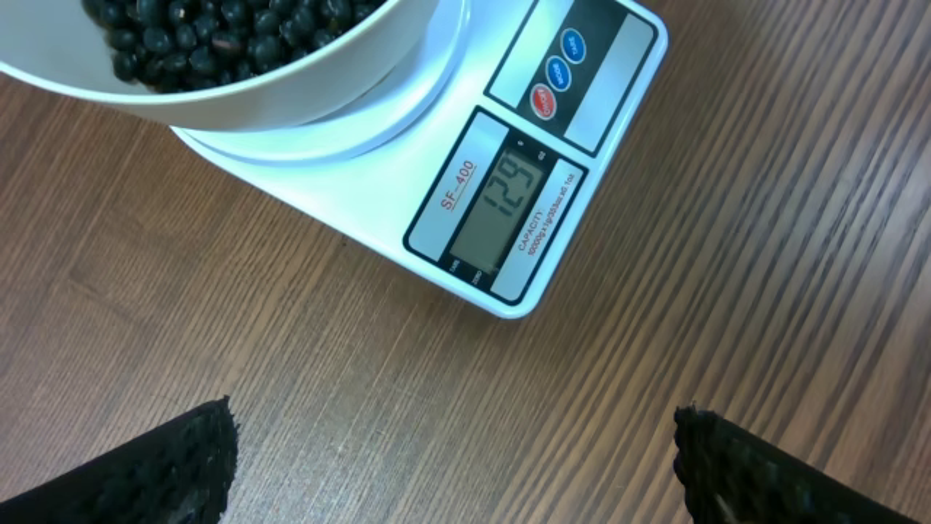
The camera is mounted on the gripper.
Operator: Looking at the gripper, is the scale at (x=509, y=205) off to its left or its right?
Robot: right
Operator: What's the vertical misalignment between the gripper heading and the scale at (x=509, y=205), seen in the wrist cam?
Robot: 0.6cm up
